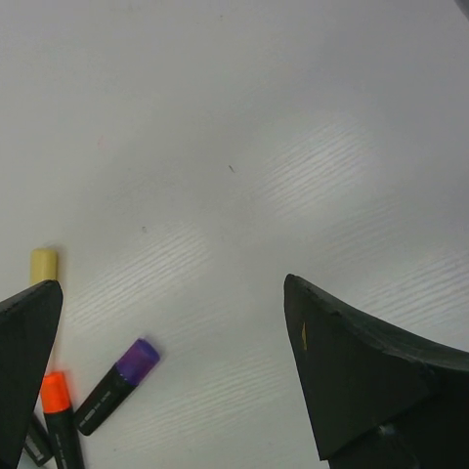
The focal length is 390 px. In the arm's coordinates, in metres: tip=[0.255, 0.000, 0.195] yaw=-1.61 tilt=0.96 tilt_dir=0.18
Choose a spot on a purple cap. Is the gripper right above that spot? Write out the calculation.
Purple cap: pixel (140, 359)
Where the gripper would land: (242, 271)
Offset right in the image ~ -0.085 m
Offset up in the image ~ -0.072 m
Image right, in the arm's axes = (cos(yaw), sin(yaw)) = (cos(-1.61), sin(-1.61)) = (-0.039, -0.999)
Image up, in the arm's axes = (-sin(yaw), cos(yaw)) = (0.999, -0.039)
Move = offset right * image right + offset up * image up = -0.085 * (-0.039, -0.999) + (-0.072) * (0.999, -0.039) = (-0.069, 0.088) m
New position = tip + move = (0.255, 0.000) + (-0.069, 0.088) = (0.186, 0.088) m
Distance to move = sqrt((-0.069)**2 + 0.088**2) = 0.112 m
Lined up (within 0.02 m)? 0.112 >= 0.02, so no
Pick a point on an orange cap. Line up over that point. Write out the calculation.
Orange cap: pixel (56, 396)
Where the gripper would land: (242, 271)
Offset right in the image ~ -0.171 m
Offset up in the image ~ -0.113 m
Image right, in the arm's axes = (cos(yaw), sin(yaw)) = (cos(-1.61), sin(-1.61)) = (-0.039, -0.999)
Image up, in the arm's axes = (-sin(yaw), cos(yaw)) = (0.999, -0.039)
Move = offset right * image right + offset up * image up = -0.171 * (-0.039, -0.999) + (-0.113) * (0.999, -0.039) = (-0.106, 0.175) m
New position = tip + move = (0.255, 0.000) + (-0.106, 0.175) = (0.149, 0.175) m
Distance to move = sqrt((-0.106)**2 + 0.175**2) = 0.205 m
Lined up before the move (within 0.02 m)? 0.205 >= 0.02, so no
